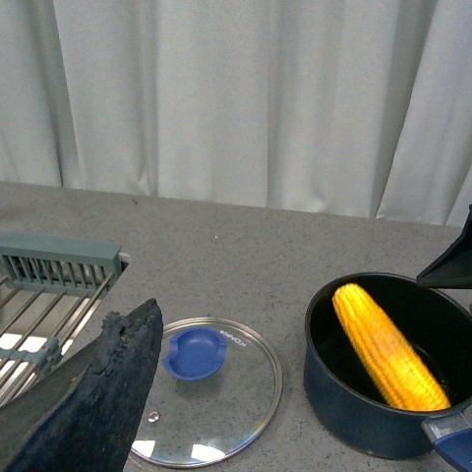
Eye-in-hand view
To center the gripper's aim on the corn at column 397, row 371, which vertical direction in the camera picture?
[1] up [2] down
2
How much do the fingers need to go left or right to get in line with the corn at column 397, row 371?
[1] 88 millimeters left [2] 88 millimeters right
2
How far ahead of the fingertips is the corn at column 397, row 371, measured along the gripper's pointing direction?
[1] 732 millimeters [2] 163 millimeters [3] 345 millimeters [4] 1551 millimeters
2
